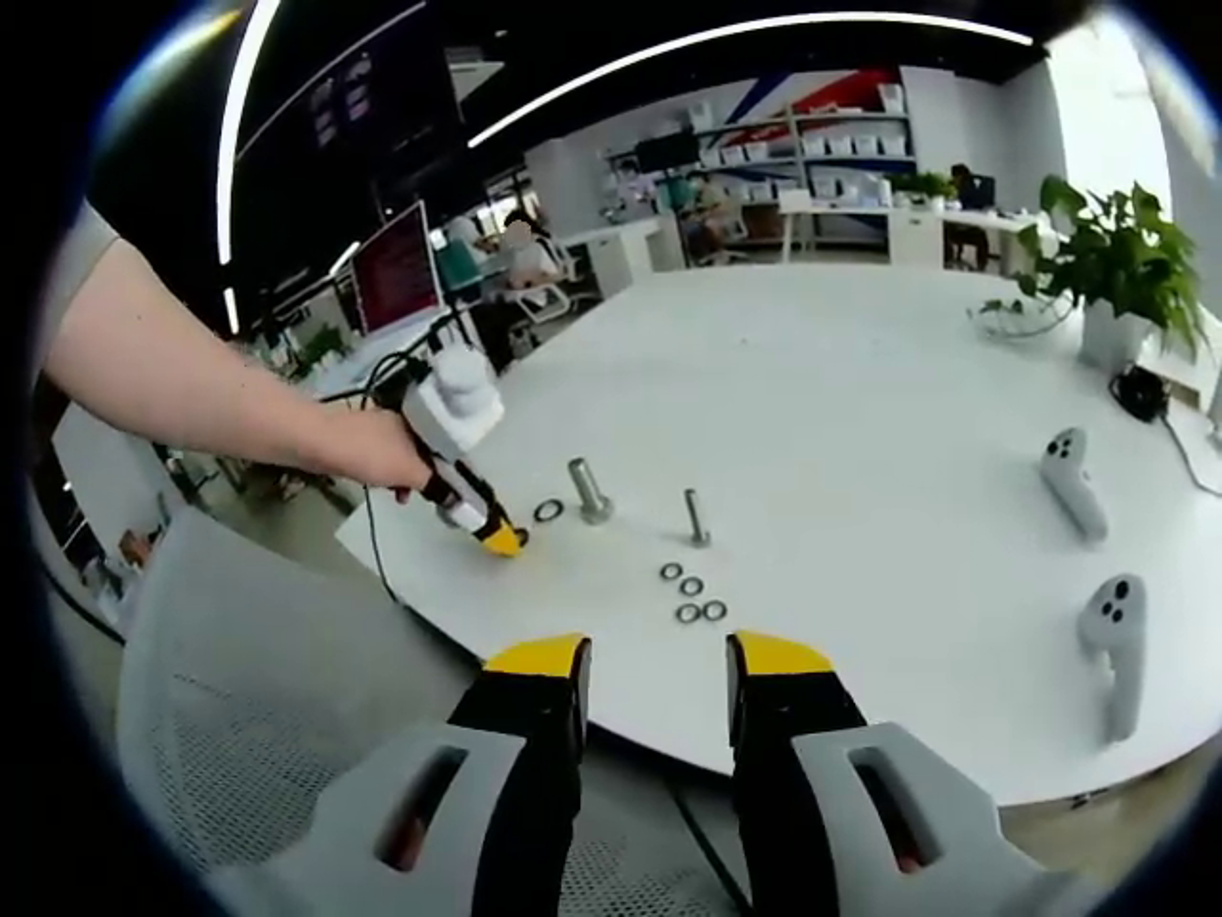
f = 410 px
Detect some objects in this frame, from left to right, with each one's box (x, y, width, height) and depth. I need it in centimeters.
green potted plant: [294, 325, 54, 53]; 248.6 cm
computer monitor: [351, 203, 92, 131]; 70.4 cm
silver metal bolt: [569, 458, 44, 67]; 38.6 cm
computer monitor: [634, 132, 65, 42]; 301.3 cm
white office chair: [695, 204, 59, 63]; 390.7 cm
green potted plant: [888, 172, 69, 38]; 185.5 cm

